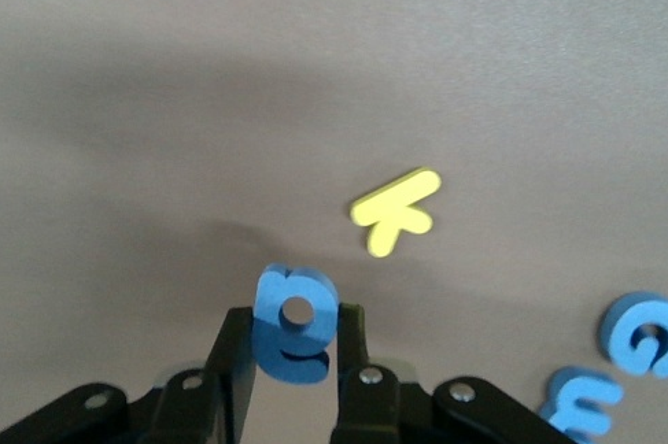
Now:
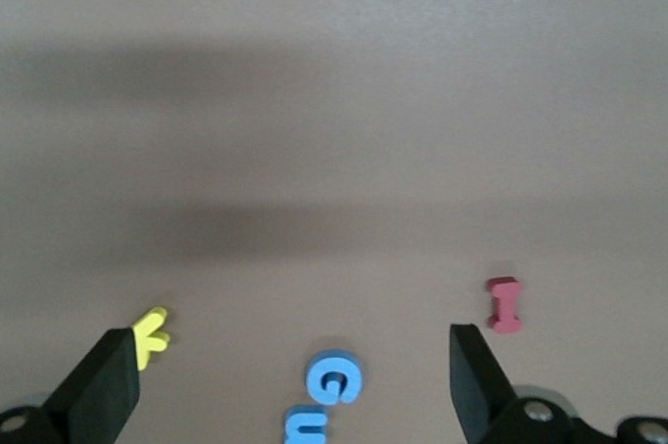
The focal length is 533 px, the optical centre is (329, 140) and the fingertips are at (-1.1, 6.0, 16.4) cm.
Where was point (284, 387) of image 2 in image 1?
[564, 335]
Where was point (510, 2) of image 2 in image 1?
out of view
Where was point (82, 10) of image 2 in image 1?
out of view
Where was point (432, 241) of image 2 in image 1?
out of view
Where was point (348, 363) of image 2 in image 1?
out of view
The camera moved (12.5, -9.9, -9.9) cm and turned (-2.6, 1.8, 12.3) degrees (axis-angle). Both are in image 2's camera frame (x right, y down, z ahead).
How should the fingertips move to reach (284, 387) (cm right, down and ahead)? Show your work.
Same point in image 1: (564, 335)
Lens distortion: small
Corrected for the turn = (564, 335) rotated by (2.6, -1.8, -12.3) degrees = (574, 255)
Parallax in x = 574 - 284 = 290 px
Pixels from centre = 574 - 329 = 245 px
Depth = (focal length * move right - pixels from centre * move ahead) / parallax = (533 * 12.5 - 245 * (-9.9)) / 290 = (6662.5 - (-2425.5)) / 290 = 9088 / 290 = 31.3 cm
Right of the camera = (x - centre x) * depth / focal length = (284 - 329) * 31.3 / 533 = -2.6 cm
Down from the camera = (y - centre y) * depth / focal length = (387 - 140) * 31.3 / 533 = 14.5 cm
From the fingertips = (right, down, depth) - fingertips = (-2.6, 14.5, 31.3) - (-1.1, 6.0, 16.4) = (-1.5, 8.5, 14.9) cm
Is that point where the fingertips would close? no
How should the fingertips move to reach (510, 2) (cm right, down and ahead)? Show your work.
Same point in image 1: out of view, so can't triangulate
Depth ~ 27.1 cm
Right of the camera = (x - centre x) * depth / focal length = (510 - 329) * 27.1 / 533 = 9.2 cm
Down from the camera = (y - centre y) * depth / focal length = (2 - 140) * 27.1 / 533 = -7.0 cm
From the fingertips = (right, down, depth) - fingertips = (9.2, -7.0, 27.1) - (-1.1, 6.0, 16.4) = (10.3, -13.0, 10.7) cm
Is that point where the fingertips would close? no
